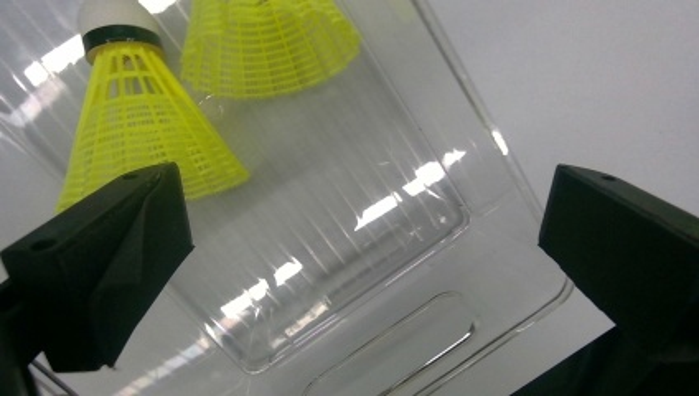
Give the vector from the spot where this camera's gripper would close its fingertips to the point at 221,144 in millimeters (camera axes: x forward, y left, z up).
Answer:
(34, 56, 17)

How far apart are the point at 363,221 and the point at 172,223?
117 mm

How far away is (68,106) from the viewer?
0.516 feet

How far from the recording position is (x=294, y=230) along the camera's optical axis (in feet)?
0.61

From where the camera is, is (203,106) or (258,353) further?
(258,353)

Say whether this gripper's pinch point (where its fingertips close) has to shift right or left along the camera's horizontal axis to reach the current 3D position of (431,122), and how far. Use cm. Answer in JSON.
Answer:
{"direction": "right", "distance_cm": 3.6}

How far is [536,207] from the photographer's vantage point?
7.90 inches

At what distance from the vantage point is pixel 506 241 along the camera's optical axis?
0.668ft

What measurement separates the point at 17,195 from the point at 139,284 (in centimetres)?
14.7

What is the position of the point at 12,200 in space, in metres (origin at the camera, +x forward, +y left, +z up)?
(0.164, 0.155, -0.001)

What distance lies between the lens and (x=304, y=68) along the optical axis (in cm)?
15.8

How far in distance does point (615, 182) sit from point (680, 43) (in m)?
0.18

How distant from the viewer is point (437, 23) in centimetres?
17.0

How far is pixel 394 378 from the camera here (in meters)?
0.22

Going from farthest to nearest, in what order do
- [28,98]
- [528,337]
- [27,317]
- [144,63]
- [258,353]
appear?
[528,337] > [258,353] > [28,98] > [144,63] > [27,317]

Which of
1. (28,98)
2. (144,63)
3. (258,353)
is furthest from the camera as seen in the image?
(258,353)

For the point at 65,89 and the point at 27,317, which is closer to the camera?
the point at 27,317

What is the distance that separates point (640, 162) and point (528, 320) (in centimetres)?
11.2

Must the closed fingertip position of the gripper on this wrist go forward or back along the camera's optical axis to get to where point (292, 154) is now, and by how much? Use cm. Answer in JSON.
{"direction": "forward", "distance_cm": 6.8}

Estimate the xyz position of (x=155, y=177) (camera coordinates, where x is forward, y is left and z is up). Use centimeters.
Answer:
(7.8, 4.2, 0.5)

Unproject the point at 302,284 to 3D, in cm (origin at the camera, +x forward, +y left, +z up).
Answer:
(19.3, 2.6, -4.6)

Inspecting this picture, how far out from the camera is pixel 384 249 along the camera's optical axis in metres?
0.20

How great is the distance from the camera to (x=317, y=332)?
0.660 feet

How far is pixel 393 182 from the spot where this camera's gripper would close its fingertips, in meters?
0.08

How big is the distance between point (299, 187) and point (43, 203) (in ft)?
0.39

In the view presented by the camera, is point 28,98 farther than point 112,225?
Yes

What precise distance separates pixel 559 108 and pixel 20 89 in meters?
0.26
